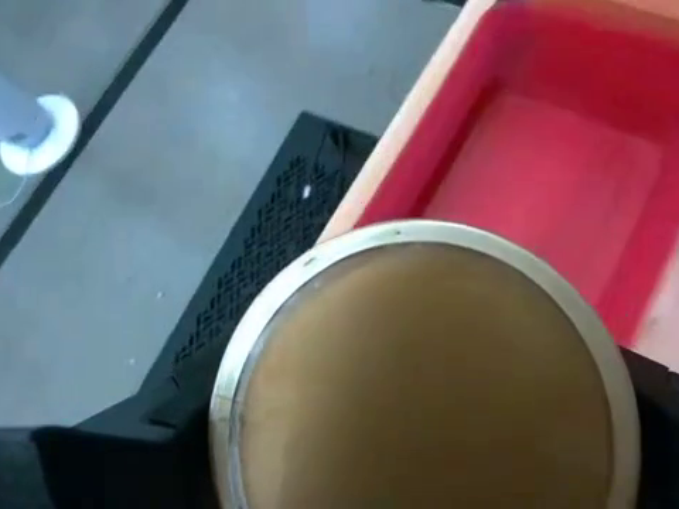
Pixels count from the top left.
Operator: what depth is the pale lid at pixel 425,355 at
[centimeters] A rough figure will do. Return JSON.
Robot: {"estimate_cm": 7}
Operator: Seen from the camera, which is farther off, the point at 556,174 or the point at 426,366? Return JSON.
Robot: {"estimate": "point at 556,174"}
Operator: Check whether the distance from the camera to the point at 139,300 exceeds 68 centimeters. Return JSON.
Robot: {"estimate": true}
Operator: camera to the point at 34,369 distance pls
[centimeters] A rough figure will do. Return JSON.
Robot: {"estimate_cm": 133}
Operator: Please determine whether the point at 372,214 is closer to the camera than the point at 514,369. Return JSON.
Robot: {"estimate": false}
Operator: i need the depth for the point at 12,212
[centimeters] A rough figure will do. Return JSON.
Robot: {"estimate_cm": 156}
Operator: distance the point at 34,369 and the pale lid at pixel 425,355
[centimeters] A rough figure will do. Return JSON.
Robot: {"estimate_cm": 157}
